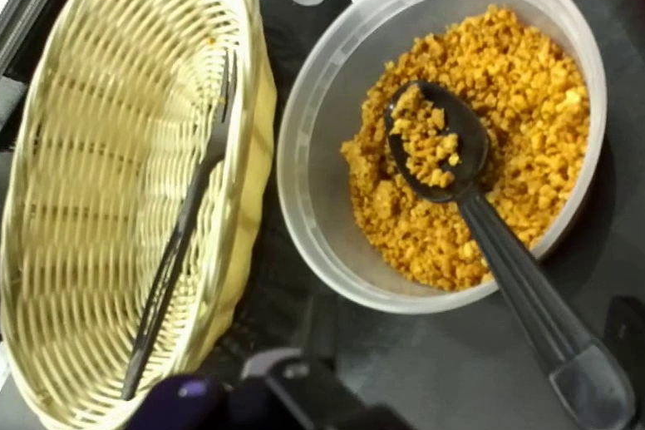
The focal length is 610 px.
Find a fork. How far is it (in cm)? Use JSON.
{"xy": [187, 223], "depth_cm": 27.7}
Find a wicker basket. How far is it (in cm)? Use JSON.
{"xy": [81, 168], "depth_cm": 32.2}
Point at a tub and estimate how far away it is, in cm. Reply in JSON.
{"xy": [318, 193], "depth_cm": 24.2}
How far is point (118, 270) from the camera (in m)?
0.329
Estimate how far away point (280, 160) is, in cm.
23.5
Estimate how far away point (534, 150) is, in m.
0.213
